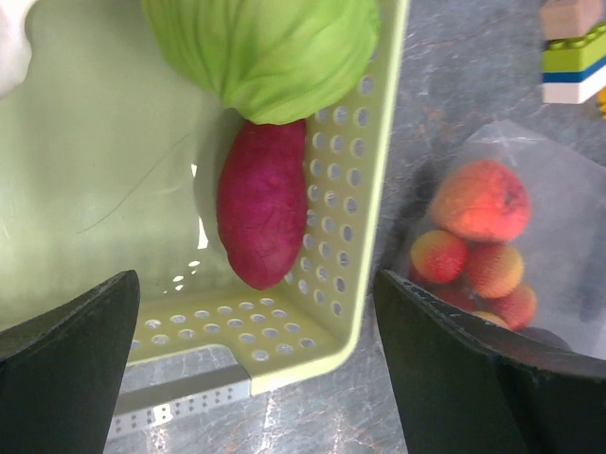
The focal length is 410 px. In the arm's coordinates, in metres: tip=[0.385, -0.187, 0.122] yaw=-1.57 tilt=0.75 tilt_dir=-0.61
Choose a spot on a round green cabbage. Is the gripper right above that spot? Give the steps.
Round green cabbage: at (270, 46)
Going straight down, the gripper lands at: (172, 215)
Offset right in the picture ~ 0.011 m
Offset up in the picture ~ 0.080 m
Picture right, in the arm's axes = (cos(yaw), sin(yaw)) = (cos(-1.57), sin(-1.57)) = (0.001, -1.000)
Picture up, in the arm's axes = (-sin(yaw), cos(yaw)) = (1.000, 0.001)
Move = offset right * picture right + offset up * picture up = 0.011 * (0.001, -1.000) + 0.080 * (1.000, 0.001) = (0.080, -0.011) m
New position = tip + move = (0.385, -0.187) + (0.080, -0.011) = (0.465, -0.198) m
Distance to move = sqrt(0.080**2 + (-0.011)**2) = 0.081 m
Lined up (within 0.02 m)? 0.081 >= 0.02, so no
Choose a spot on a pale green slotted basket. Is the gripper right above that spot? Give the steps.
Pale green slotted basket: at (347, 312)
Going straight down, the gripper lands at: (172, 215)
Offset right in the picture ~ 0.071 m
Offset up in the picture ~ -0.047 m
Picture right, in the arm's axes = (cos(yaw), sin(yaw)) = (cos(-1.57), sin(-1.57)) = (0.001, -1.000)
Picture up, in the arm's axes = (-sin(yaw), cos(yaw)) = (1.000, 0.001)
Move = offset right * picture right + offset up * picture up = 0.071 * (0.001, -1.000) + (-0.047) * (1.000, 0.001) = (-0.047, -0.071) m
New position = tip + move = (0.385, -0.187) + (-0.047, -0.071) = (0.338, -0.258) m
Distance to move = sqrt((-0.047)**2 + (-0.071)**2) = 0.085 m
Lined up (within 0.02 m)? 0.085 >= 0.02, so no
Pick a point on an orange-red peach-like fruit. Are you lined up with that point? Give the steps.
Orange-red peach-like fruit: at (481, 200)
Going straight down, the gripper lands at: (172, 215)
Offset right in the picture ~ 0.202 m
Offset up in the picture ~ -0.003 m
Picture right, in the arm's axes = (cos(yaw), sin(yaw)) = (cos(-1.57), sin(-1.57)) = (0.001, -1.000)
Picture up, in the arm's axes = (-sin(yaw), cos(yaw)) = (1.000, 0.001)
Move = offset right * picture right + offset up * picture up = 0.202 * (0.001, -1.000) + (-0.003) * (1.000, 0.001) = (-0.003, -0.202) m
New position = tip + move = (0.385, -0.187) + (-0.003, -0.202) = (0.382, -0.389) m
Distance to move = sqrt((-0.003)**2 + (-0.202)**2) = 0.202 m
Lined up (within 0.02 m)? 0.202 >= 0.02, so no
